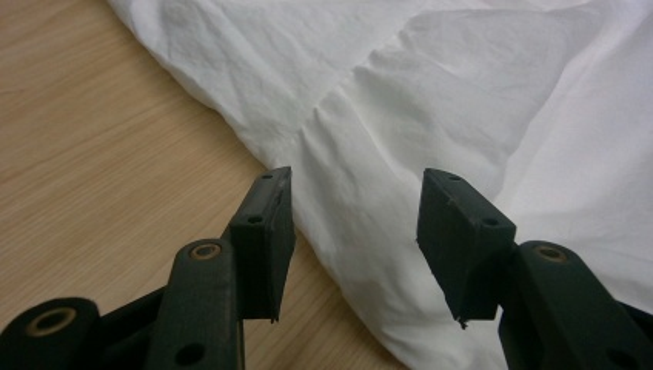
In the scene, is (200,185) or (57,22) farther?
(57,22)

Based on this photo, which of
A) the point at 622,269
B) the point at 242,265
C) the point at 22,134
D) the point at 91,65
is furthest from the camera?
the point at 91,65

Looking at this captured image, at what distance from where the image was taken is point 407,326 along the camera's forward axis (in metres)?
0.131

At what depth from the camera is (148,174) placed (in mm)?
179

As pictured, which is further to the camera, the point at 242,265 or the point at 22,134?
the point at 22,134

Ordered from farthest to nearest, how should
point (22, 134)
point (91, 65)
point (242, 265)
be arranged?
point (91, 65) > point (22, 134) > point (242, 265)

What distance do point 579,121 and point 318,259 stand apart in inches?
7.31

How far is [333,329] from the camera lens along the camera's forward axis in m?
0.144

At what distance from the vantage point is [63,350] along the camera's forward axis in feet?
0.163

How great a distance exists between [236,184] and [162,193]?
3.8 cm

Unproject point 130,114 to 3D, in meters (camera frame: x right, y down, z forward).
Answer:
(-0.119, -0.042, 0.200)

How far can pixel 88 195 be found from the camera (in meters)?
0.171

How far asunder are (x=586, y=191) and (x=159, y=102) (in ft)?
0.837

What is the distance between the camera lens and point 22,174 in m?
0.175

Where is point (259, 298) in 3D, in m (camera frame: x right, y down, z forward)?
(-0.016, 0.027, 0.081)

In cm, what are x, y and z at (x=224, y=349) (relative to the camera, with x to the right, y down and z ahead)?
(-1.5, 2.4, 4.8)

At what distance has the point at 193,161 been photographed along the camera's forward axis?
186 mm

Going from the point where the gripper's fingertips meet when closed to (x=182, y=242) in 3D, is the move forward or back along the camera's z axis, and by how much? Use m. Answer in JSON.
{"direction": "forward", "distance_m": 0.047}

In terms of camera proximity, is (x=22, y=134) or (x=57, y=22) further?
(x=57, y=22)

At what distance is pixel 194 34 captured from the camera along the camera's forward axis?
0.218 m

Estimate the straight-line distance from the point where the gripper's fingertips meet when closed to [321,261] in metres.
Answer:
0.051

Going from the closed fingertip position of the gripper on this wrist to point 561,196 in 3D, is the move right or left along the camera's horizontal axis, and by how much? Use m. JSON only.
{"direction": "right", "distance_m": 0.119}

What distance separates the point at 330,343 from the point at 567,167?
0.165m

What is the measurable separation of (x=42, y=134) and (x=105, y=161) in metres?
0.045

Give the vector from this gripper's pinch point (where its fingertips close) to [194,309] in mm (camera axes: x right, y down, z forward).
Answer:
(-31, 13, -58)

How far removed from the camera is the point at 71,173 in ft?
0.581

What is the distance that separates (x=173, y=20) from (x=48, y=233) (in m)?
0.153
